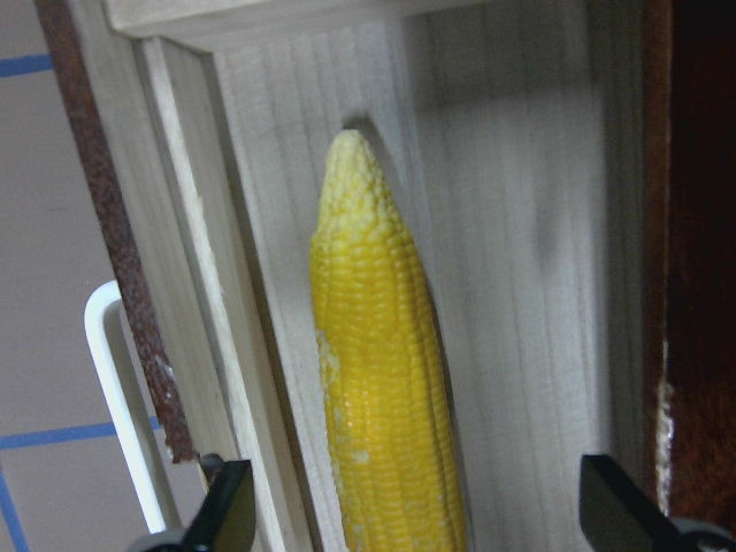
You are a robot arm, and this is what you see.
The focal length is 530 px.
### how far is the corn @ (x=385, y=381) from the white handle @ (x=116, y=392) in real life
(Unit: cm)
10.1 cm.

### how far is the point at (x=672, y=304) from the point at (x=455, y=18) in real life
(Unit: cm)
12.9 cm.

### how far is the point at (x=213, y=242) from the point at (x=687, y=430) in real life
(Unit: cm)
15.7 cm.

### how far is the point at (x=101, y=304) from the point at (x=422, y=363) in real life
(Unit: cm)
11.6 cm.

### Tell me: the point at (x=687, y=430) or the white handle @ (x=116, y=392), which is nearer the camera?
The point at (x=687, y=430).

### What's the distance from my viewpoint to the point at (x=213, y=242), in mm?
186 mm.

